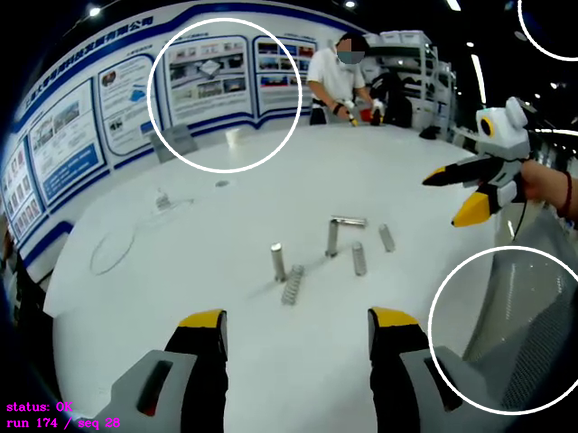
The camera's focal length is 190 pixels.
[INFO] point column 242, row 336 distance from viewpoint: 17.6 cm
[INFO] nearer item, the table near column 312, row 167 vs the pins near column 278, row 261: The pins
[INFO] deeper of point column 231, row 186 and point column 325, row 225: Point column 231, row 186
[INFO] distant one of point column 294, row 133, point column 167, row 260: Point column 294, row 133
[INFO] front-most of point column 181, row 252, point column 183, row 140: Point column 181, row 252
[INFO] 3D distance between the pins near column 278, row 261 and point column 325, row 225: 14.1 cm
